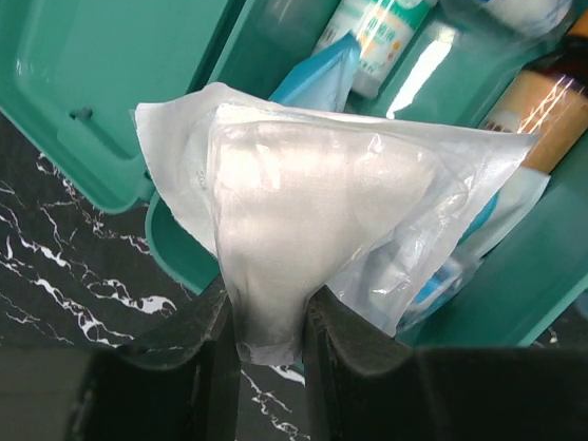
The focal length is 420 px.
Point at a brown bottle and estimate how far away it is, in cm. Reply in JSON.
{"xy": [555, 97], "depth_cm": 19.6}
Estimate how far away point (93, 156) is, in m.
0.222
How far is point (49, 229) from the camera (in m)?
0.370
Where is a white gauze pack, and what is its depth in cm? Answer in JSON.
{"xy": [290, 192], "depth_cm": 11.2}
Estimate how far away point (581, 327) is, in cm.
25.7
